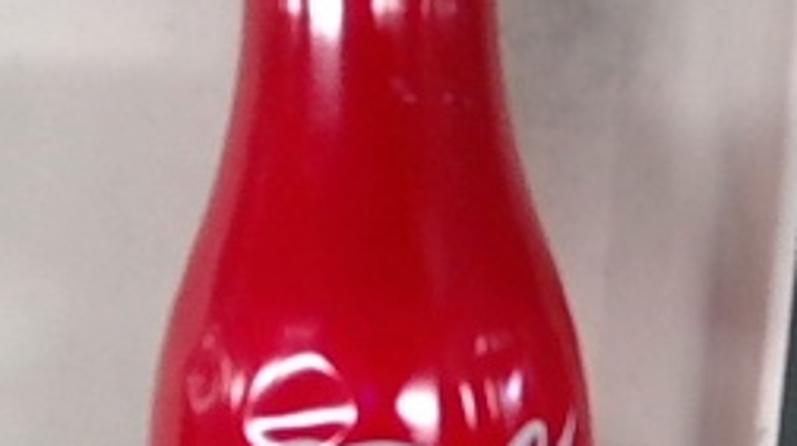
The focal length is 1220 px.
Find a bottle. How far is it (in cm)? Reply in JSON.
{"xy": [371, 434], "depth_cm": 11.6}
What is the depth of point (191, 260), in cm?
13.0
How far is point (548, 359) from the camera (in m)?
0.124
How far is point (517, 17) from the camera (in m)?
0.173
